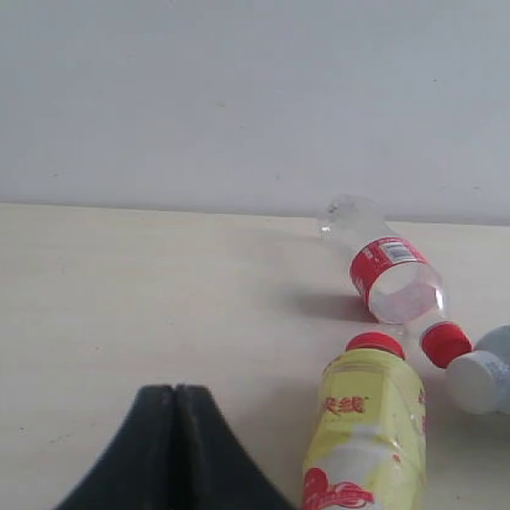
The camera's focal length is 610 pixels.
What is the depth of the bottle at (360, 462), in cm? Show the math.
True span ≈ 6.3 cm
Opposite edges: (303, 463), (424, 462)
Span in the image = √((424 - 303)² + (463 - 462)²) = 121 px
Depth = focal length × true span / span in the image = 610 × 6.3 / 121 = 31.8 cm
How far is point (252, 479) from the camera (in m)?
0.083
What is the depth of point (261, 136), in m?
0.673
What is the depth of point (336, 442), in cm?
32.3
